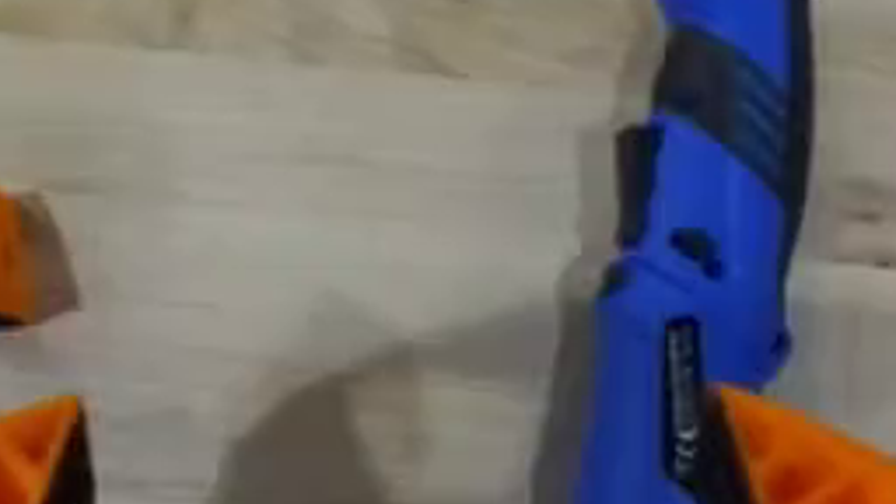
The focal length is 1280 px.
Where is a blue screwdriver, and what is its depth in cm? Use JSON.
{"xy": [712, 166], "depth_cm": 35.5}
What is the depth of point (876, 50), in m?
0.395
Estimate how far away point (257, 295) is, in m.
0.391
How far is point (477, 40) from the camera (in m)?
0.395
